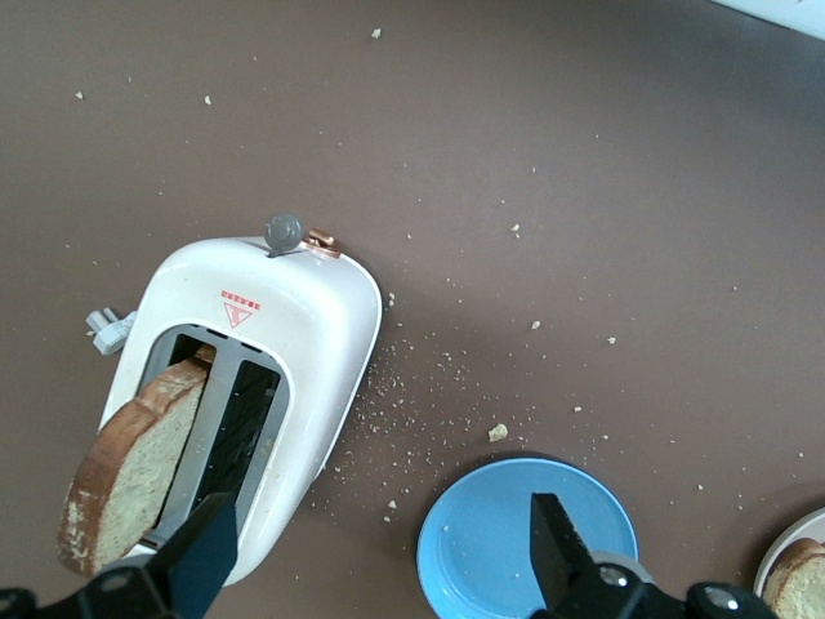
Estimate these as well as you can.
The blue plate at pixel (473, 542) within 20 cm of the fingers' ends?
no
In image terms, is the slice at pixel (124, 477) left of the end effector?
yes
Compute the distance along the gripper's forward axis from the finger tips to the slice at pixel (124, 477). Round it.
That'd be 8 cm.
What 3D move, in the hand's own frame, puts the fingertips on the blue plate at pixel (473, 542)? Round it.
Go 6 cm to the right, 18 cm down and 29 cm forward.
